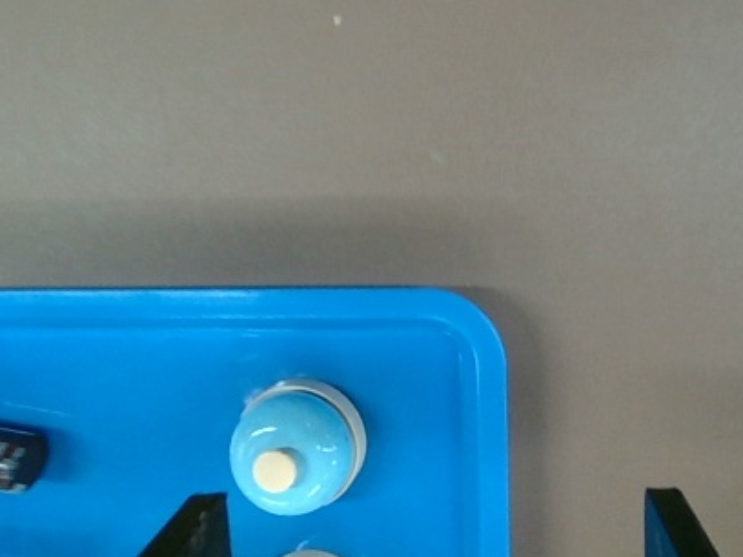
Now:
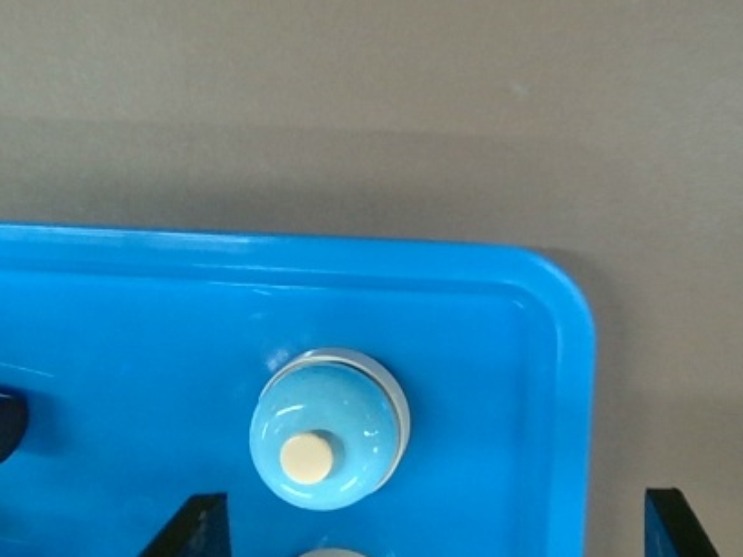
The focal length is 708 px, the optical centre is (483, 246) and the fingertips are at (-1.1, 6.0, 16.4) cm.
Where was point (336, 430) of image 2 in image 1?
[299, 447]
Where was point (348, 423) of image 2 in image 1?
[309, 441]
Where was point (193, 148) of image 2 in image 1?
[176, 219]
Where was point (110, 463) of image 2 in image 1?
[117, 486]
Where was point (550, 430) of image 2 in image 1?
[476, 439]
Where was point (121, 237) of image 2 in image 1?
[118, 296]
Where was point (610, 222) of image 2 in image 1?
[520, 263]
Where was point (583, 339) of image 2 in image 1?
[497, 363]
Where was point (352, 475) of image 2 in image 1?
[314, 484]
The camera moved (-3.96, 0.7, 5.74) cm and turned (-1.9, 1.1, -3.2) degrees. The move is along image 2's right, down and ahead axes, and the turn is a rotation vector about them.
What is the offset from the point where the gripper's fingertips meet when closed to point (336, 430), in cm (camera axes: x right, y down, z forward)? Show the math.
In image 1: (299, 447)
Lens distortion: small
With the camera's turn undone = (299, 447) rotated by (1.9, -1.1, 3.2) degrees = (276, 412)
Shift in x = 276 − 336 = -60 px
Pixels from centre = 276 − 483 = -207 px
Depth = (focal length × move right − pixels from centre × move ahead) ÷ shift = (708 × (-3.96) − (-207) × 5.74) ÷ (-60) = (-2803.68 − (-1188.18)) ÷ (-60) = -1615.5 ÷ (-60) = 26.9 cm
Right of the camera = (x − centre x) × depth ÷ focal length = (336 − 483) × 26.9 ÷ 708 = -5.6 cm
Down from the camera = (y − centre y) × depth ÷ focal length = (430 − 246) × 26.9 ÷ 708 = 7.0 cm
Offset = (right, down, depth) − fingertips = (-5.6, 7.0, 26.9) − (-1.1, 6.0, 16.4) = (-4.5, 1.0, 10.5) cm
Between the fingers? no
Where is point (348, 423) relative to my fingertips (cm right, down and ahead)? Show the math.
In image 1: (309, 441)
Lens distortion: small
With the camera's turn undone = (309, 441) rotated by (1.9, -1.1, 3.2) degrees = (286, 407)
Shift in x = 286 − 348 = -62 px
Pixels from centre = 286 − 483 = -197 px
Depth = (focal length × move right − pixels from centre × move ahead) ÷ shift = (708 × (-3.96) − (-197) × 5.74) ÷ (-62) = (-2803.68 − (-1130.78)) ÷ (-62) = -1672.9 ÷ (-62) = 27.0 cm
Right of the camera = (x − centre x) × depth ÷ focal length = (348 − 483) × 27.0 ÷ 708 = -5.1 cm
Down from the camera = (y − centre y) × depth ÷ focal length = (423 − 246) × 27.0 ÷ 708 = 6.8 cm
Offset = (right, down, depth) − fingertips = (-5.1, 6.8, 27.0) − (-1.1, 6.0, 16.4) = (-4.0, 0.8, 10.6) cm
Between the fingers? no
